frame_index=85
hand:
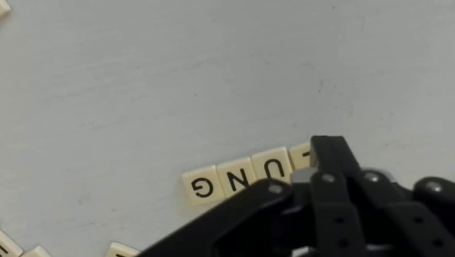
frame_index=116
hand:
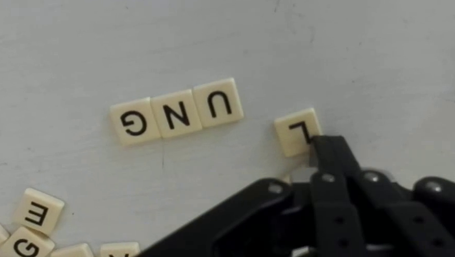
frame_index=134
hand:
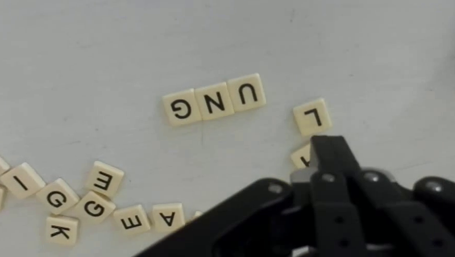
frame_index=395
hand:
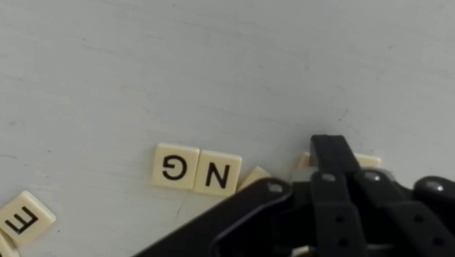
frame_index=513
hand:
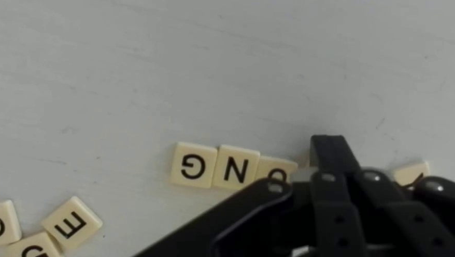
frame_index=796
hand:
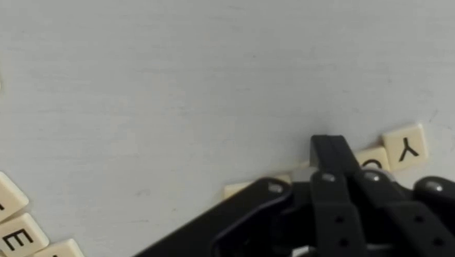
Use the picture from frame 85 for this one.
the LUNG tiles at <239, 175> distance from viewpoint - 198mm
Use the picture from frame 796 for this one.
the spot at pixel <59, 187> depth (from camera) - 179mm
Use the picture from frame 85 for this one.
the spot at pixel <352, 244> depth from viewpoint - 87mm
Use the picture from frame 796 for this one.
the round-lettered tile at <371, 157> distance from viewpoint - 173mm
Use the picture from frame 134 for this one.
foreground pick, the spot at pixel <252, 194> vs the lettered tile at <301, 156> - The spot at pixel <252, 194>
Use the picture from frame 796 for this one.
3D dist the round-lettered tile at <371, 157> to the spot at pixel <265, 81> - 62mm
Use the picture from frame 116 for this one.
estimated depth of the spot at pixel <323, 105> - 165mm
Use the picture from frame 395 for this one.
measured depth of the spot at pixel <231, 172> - 172mm
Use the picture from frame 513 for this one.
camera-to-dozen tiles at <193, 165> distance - 173mm
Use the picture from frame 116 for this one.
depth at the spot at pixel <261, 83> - 164mm
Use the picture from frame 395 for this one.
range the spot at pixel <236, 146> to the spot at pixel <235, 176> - 13mm
